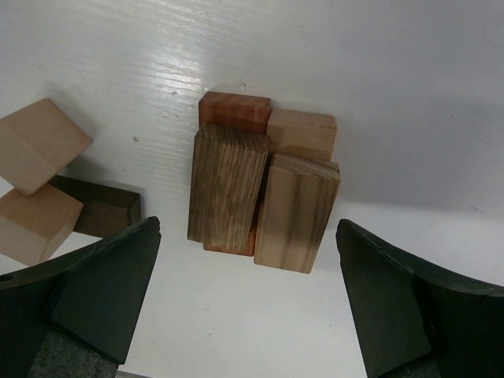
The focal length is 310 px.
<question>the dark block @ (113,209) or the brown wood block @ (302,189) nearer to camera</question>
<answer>The brown wood block.</answer>
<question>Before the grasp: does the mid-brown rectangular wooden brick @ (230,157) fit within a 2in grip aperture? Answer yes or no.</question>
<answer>Yes.</answer>
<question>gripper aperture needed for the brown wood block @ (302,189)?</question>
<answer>Around 3.0cm.</answer>
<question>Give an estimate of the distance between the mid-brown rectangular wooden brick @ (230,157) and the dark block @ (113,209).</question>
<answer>Around 8.6cm.</answer>
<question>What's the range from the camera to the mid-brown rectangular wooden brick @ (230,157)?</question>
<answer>Around 12.7cm.</answer>
